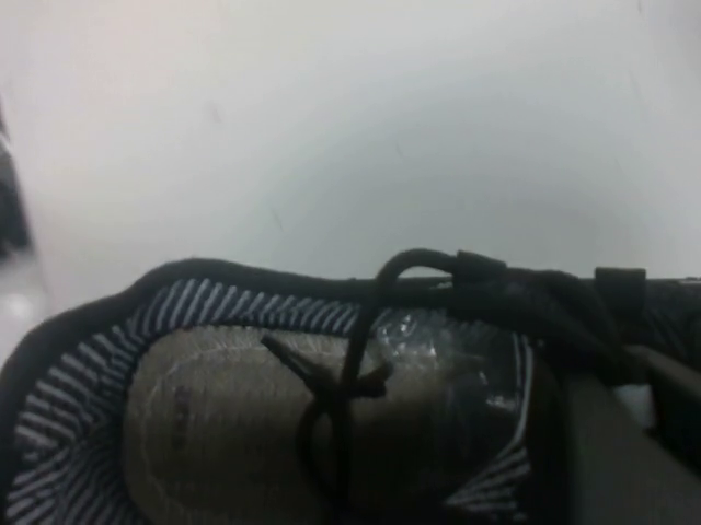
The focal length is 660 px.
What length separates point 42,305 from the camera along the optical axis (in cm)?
40.4

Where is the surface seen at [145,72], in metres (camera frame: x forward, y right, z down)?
(0.433, -0.128, -0.129)

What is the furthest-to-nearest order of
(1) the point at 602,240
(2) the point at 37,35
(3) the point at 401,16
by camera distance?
(2) the point at 37,35 > (3) the point at 401,16 > (1) the point at 602,240

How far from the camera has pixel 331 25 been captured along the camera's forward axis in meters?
0.41

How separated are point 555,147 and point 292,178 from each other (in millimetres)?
147

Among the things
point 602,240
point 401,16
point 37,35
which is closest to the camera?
point 602,240

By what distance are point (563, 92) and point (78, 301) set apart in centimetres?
30.3

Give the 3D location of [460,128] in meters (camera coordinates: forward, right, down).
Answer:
(0.368, 0.067, -0.079)

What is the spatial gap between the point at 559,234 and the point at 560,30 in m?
0.12

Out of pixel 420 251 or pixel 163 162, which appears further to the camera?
pixel 163 162

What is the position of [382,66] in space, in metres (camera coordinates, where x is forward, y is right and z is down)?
(0.392, 0.025, -0.121)

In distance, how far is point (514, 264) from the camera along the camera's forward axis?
339 millimetres

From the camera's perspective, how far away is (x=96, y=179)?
421 mm

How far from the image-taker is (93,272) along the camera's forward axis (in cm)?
40.3

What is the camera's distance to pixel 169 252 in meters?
0.39

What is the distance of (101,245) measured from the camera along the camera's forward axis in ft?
1.33

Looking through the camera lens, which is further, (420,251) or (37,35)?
(37,35)

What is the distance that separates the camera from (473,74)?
0.38 metres

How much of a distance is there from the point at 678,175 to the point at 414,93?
14.6cm

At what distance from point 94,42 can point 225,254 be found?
189 millimetres

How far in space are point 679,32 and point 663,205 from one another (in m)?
0.10

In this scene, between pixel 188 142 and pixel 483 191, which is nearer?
pixel 483 191

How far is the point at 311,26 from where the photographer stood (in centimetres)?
41.3
